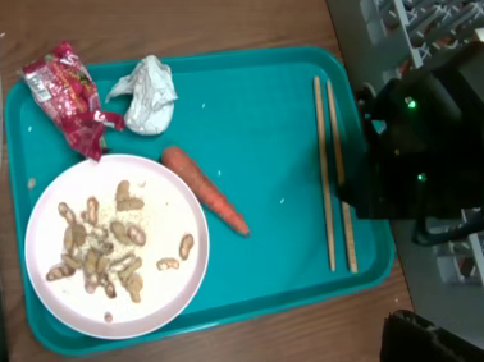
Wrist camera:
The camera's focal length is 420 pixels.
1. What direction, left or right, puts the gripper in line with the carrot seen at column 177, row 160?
The carrot seen at column 177, row 160? left.
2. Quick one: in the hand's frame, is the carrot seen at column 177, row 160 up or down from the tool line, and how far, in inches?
The TCP, moving up or down in the gripper frame to center on the carrot seen at column 177, row 160, needs to go 4.2 in down.
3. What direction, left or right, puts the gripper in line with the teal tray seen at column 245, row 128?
The teal tray seen at column 245, row 128? right.
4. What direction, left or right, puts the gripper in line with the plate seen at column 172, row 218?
The plate seen at column 172, row 218? left.
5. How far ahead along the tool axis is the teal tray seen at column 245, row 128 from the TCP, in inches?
15.9 in ahead.
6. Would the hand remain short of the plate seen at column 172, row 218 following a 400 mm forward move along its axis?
no
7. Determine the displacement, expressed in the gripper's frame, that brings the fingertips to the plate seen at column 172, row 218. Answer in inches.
The fingertips will meet the plate seen at column 172, row 218 after a gripper-frame move of 0.6 in left, 6.5 in down and 12.5 in forward.
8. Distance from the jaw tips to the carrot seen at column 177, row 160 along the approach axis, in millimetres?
341 mm more.
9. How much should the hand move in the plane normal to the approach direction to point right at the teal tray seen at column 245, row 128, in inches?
Move the gripper 2.8 in right and 3.7 in down.
